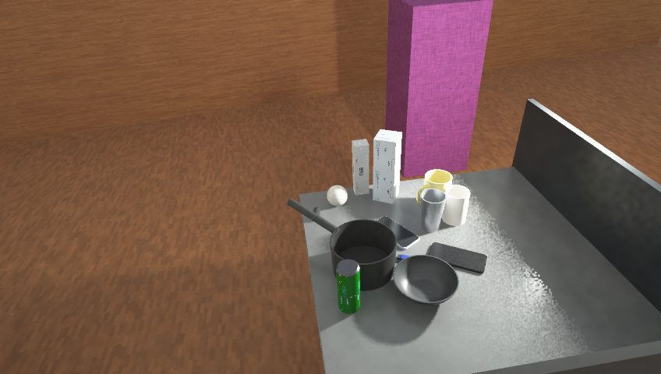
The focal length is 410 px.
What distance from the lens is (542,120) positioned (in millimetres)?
1261

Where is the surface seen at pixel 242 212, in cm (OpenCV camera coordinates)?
(-53.0, 15.3, 247.4)

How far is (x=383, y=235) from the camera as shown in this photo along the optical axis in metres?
1.106

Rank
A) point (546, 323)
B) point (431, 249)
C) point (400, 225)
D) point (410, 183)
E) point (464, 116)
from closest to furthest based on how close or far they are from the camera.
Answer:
point (546, 323)
point (431, 249)
point (400, 225)
point (410, 183)
point (464, 116)

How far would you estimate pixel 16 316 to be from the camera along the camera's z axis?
1.903 metres

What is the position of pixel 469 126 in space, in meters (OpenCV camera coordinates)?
(0.865, -0.375, 2.542)

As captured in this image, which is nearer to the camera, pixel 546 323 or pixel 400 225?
pixel 546 323

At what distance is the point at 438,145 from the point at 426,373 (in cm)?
192.5

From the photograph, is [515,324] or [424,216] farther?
[424,216]

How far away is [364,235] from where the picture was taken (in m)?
1.136

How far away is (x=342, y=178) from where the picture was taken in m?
2.727

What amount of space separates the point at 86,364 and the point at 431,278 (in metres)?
1.493

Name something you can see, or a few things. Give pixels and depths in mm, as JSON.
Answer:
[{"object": "bowl", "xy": [425, 280], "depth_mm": 1039}, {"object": "cup", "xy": [432, 209], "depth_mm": 1135}, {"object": "ball", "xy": [337, 195], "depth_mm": 1279}, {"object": "pot", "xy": [359, 246], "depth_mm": 1154}]

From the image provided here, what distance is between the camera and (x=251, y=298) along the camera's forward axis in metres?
1.921

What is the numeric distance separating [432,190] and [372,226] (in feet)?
0.699

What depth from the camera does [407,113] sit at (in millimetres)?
2428

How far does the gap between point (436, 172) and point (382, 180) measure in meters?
0.168

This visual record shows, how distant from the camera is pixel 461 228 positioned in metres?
1.200
